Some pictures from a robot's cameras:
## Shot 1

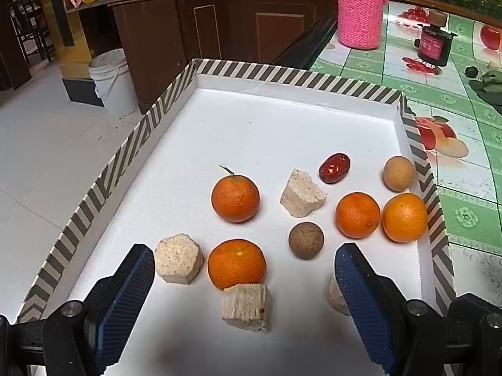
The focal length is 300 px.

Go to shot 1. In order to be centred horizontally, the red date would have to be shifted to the left.
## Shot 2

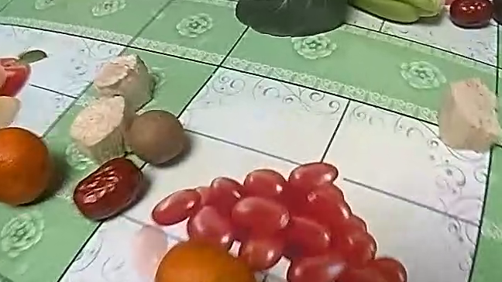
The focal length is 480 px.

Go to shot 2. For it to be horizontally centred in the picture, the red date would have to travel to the right.
